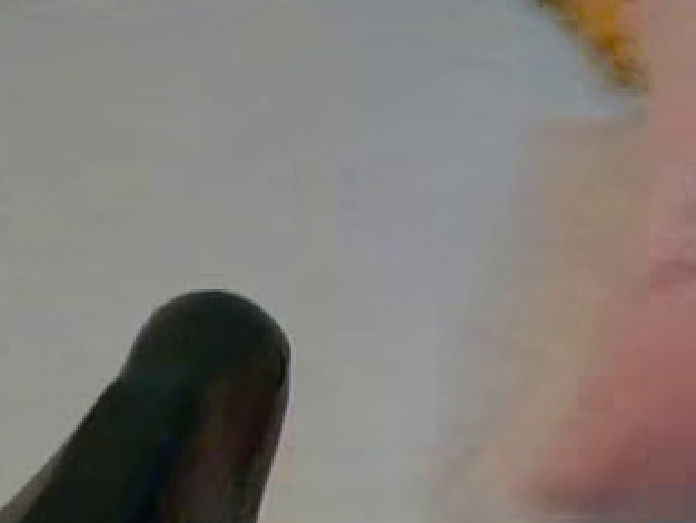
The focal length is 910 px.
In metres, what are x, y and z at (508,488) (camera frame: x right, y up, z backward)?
(0.061, -0.087, -0.343)

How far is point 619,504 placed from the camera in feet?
0.927

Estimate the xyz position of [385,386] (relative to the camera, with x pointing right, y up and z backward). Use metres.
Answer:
(0.017, -0.055, -0.402)

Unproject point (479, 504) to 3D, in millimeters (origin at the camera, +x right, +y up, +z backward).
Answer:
(49, -91, -339)

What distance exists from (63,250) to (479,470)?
0.299 metres

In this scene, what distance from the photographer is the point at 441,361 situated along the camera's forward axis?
1.349 feet

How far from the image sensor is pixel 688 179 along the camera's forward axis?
1.010ft

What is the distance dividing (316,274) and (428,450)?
15.0cm

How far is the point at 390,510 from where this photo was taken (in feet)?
1.122

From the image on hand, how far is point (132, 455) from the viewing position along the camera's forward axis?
2.79 inches

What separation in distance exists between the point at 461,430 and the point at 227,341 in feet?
0.950

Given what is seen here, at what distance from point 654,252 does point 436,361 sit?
0.141 m

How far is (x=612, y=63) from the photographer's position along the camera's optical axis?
682mm

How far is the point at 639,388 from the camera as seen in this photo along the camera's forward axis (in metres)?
0.271

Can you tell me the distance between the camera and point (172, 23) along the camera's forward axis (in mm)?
878

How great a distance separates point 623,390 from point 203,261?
0.962ft

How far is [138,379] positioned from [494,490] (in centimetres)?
27.8

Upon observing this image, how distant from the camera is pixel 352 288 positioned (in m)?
0.473
